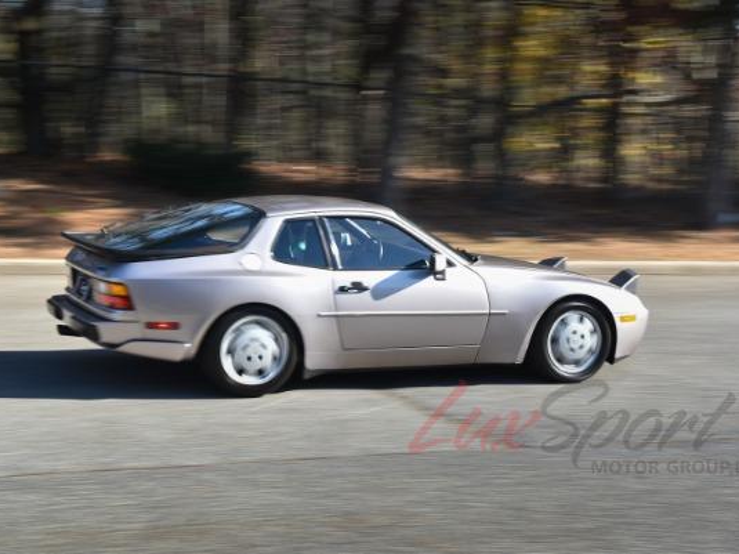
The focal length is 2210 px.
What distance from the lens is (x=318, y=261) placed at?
14.5 meters

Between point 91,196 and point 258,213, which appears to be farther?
point 91,196

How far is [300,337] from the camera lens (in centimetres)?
1433

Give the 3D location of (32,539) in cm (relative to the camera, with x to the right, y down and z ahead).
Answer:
(-143, 112, 938)

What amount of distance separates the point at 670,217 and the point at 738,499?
24372 millimetres

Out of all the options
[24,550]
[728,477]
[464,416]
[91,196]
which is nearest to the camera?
[24,550]

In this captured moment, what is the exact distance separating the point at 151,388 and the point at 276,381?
0.91 metres

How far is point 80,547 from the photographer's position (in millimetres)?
9231

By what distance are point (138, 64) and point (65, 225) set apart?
9.02 metres

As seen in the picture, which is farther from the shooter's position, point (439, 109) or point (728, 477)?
point (439, 109)

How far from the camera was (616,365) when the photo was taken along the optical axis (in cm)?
1719

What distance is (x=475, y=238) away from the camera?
30.8 metres

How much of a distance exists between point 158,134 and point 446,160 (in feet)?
15.9

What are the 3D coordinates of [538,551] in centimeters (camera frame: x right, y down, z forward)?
(72, 118, 948)

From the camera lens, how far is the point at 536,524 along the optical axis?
33.4 ft

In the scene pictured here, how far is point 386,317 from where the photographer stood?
14.6 meters

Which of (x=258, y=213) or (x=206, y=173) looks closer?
(x=258, y=213)

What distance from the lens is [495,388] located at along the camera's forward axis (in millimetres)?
15432

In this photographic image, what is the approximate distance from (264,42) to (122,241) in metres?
23.2

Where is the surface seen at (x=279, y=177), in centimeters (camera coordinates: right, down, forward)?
(-147, -163, 3620)

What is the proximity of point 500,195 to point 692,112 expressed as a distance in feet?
11.2

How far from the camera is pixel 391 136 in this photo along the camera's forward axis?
109 ft

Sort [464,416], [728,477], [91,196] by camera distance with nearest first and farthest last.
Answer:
[728,477], [464,416], [91,196]
